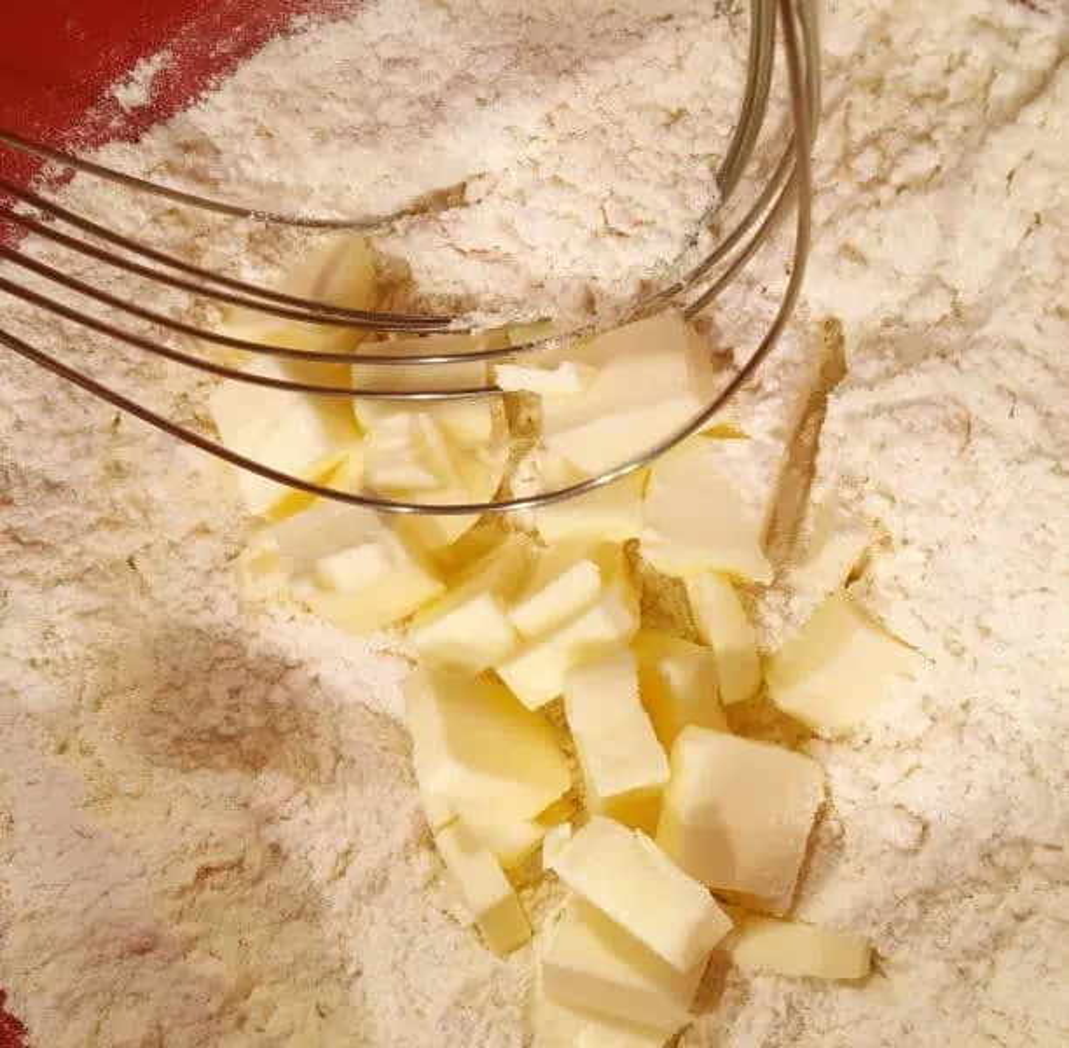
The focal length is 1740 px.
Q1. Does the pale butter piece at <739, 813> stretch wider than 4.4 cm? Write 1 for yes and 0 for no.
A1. 0

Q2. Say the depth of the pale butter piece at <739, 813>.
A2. Estimated at 18.4 cm.

